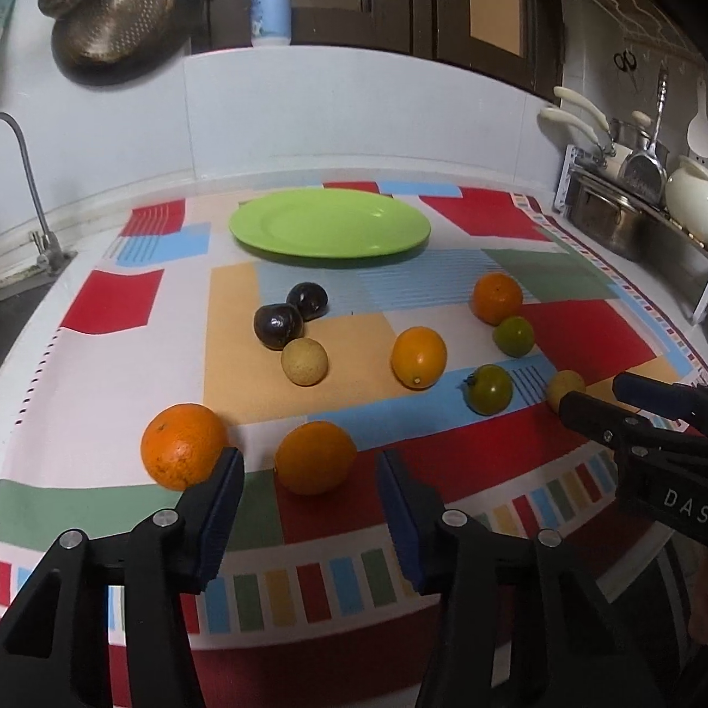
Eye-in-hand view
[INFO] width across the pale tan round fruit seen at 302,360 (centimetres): 2.5
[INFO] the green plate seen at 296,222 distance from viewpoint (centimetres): 35.7
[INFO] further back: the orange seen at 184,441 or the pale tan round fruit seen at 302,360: pale tan round fruit
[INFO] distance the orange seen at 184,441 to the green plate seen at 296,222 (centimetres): 30.5
